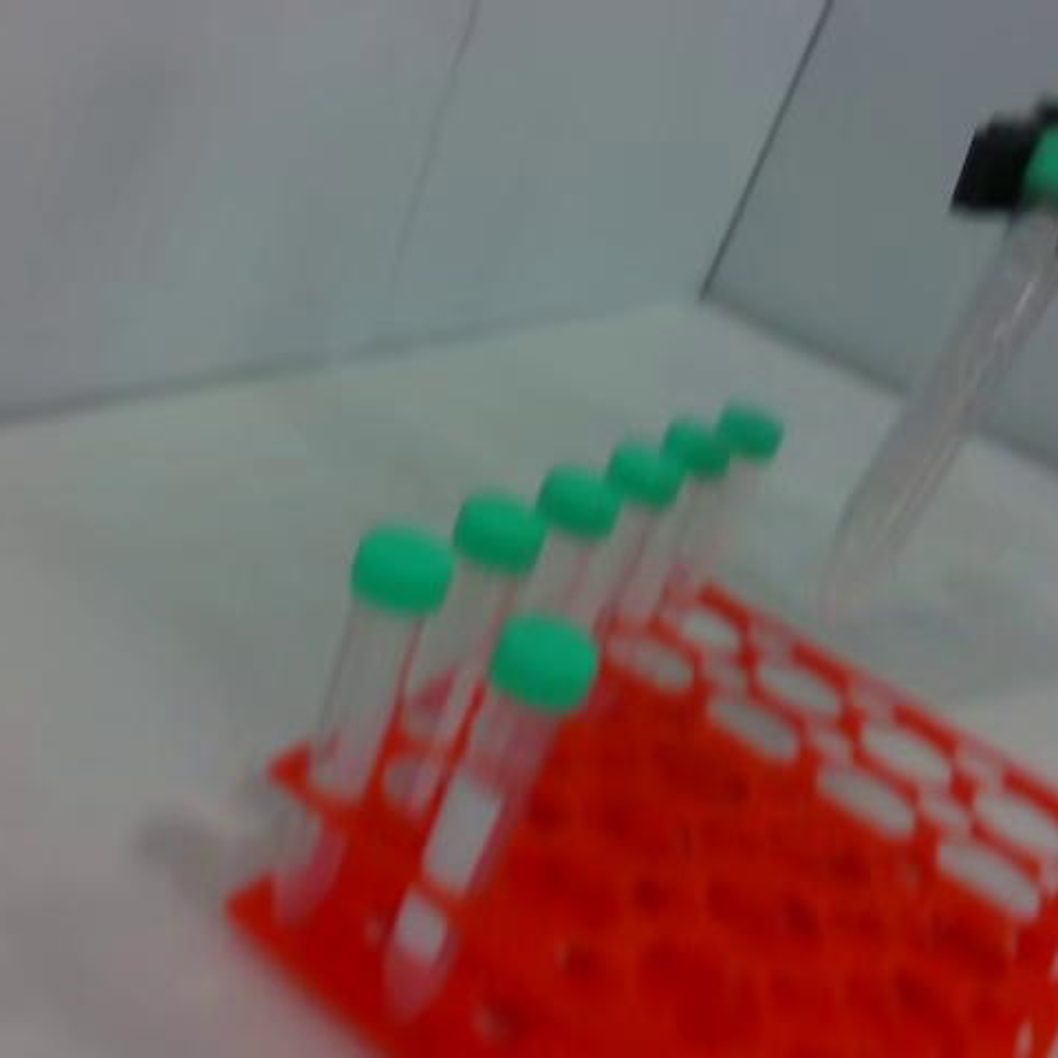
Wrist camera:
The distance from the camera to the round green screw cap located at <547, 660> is 25.2 centimetres.
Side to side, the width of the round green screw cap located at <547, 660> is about 2.0 centimetres.
